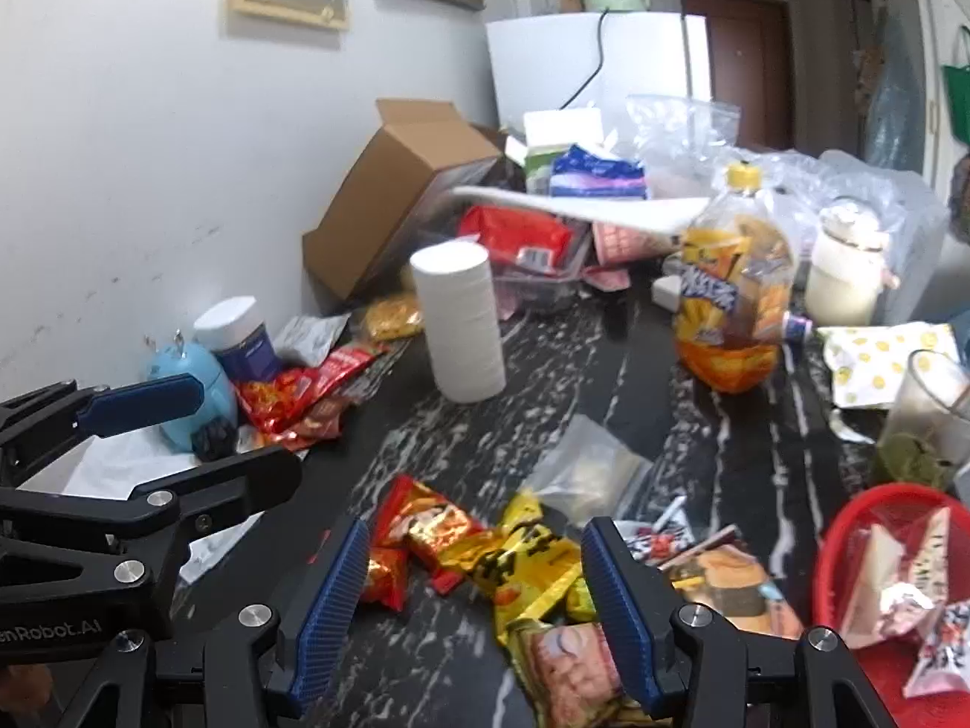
Prompt: What is the depth value of the paper towel roll (mm)? Roughly is fine.
Response: 347 millimetres

Prompt: What does the paper towel roll measure across (mm)? Roughly is fine.
Response: 63 millimetres

Prompt: How much does the paper towel roll measure along its longest side (mm)? Roughly is fine.
Response: 143 millimetres

Prompt: Nearer to camera: the bottle at (738, 264), or the cardboard box at (424, 149)?
Response: The bottle

